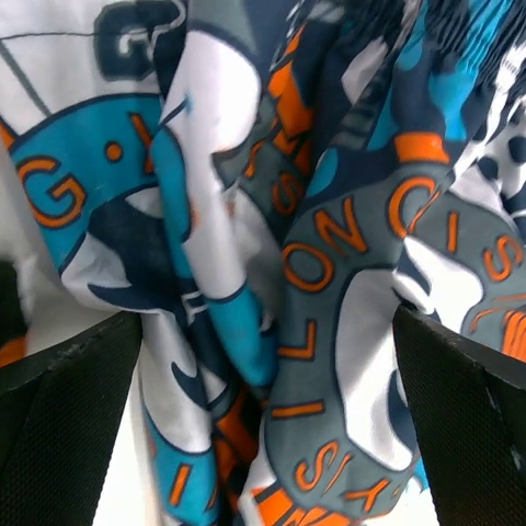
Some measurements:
Where's the printed cloth at x=424, y=119 relative to the claw, left or right? Answer: right
Would the gripper still be short of the printed cloth at x=424, y=119 after advancing 55 mm in the direction it points? Reply YES or NO. Answer: NO
